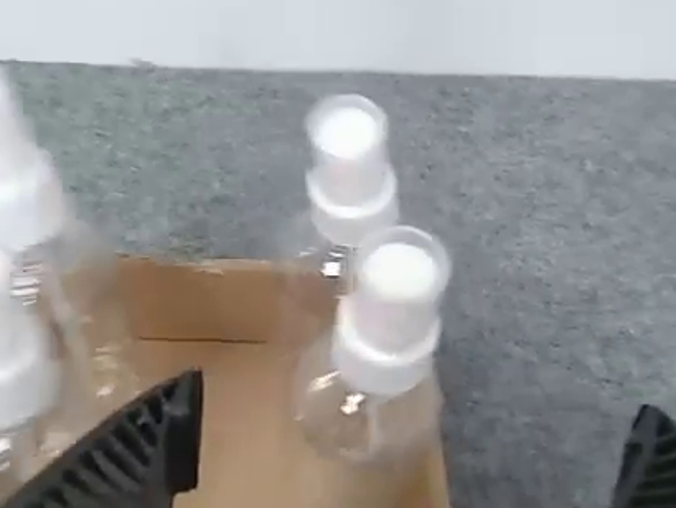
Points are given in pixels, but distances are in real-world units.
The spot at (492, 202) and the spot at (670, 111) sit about 157 mm from each other.
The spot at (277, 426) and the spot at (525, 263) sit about 182 mm from each other.
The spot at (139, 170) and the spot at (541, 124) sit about 272 mm from each other.
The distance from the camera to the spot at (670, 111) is 531 mm.
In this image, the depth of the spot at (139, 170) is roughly 473 mm.
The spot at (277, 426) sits 369 mm from the camera.
